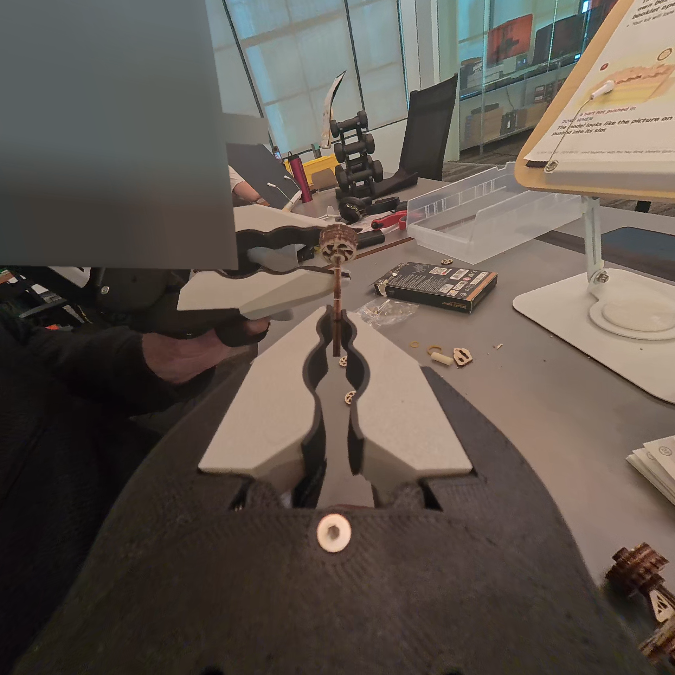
the depth at the surface at x=617, y=133 (inches)? Tell me briefly.
Answer: 10.7 inches, roughly.
Would the surface at x=228, y=17 be farther from the viewpoint than the surface at x=179, y=376?
Answer: yes
is the camera less than 5 inches away from the surface at x=207, y=517
Answer: yes
Which is more close to camera, the surface at x=404, y=370 or the surface at x=77, y=310? Answer in a sentence.
Answer: The surface at x=404, y=370 is the nearer one.
Can you estimate how far the surface at x=207, y=517 is from the surface at x=228, y=17 (inches)? Tell me briefly.
Answer: Close to 219.7 inches.
what is distance of the surface at x=418, y=107 to the camera
Report lengths in inches. Tell me briefly.
Answer: Looks like 58.8 inches.
